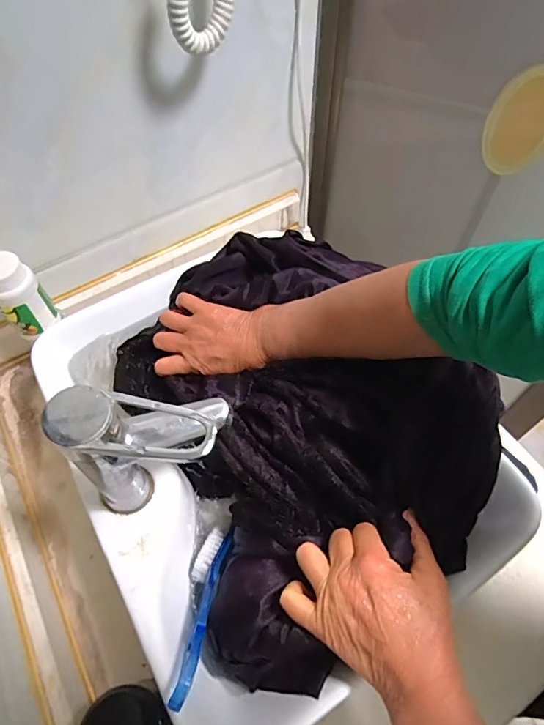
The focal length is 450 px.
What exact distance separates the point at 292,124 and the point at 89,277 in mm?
372

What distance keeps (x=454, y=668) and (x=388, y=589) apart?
0.062 m

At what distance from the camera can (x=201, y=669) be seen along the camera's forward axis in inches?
15.36

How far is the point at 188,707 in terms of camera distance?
1.135 ft

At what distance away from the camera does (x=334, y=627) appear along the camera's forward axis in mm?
328

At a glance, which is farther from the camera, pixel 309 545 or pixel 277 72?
pixel 277 72

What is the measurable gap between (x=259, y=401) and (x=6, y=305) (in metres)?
0.315

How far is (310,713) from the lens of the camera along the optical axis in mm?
336

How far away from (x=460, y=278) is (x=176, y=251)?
1.621ft

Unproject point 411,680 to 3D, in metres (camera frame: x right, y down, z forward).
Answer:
(0.091, 0.209, 0.296)

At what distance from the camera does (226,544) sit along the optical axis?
438mm

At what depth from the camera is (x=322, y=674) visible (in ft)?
1.165

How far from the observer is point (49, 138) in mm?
486

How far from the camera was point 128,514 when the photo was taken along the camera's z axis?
416 mm

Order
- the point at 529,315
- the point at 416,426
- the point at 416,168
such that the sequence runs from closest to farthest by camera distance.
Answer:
1. the point at 529,315
2. the point at 416,426
3. the point at 416,168

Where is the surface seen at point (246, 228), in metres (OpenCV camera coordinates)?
(-0.042, -0.222, 0.751)

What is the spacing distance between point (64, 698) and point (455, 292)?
477mm

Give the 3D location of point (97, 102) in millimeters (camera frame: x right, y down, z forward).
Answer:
(-186, -278, 484)

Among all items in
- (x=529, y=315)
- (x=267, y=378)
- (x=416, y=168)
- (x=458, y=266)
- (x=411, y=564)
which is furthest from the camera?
(x=416, y=168)

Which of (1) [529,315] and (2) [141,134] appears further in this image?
(2) [141,134]

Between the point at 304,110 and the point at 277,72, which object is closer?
the point at 277,72

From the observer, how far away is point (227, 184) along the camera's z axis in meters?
0.678

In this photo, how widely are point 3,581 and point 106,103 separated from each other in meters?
0.505
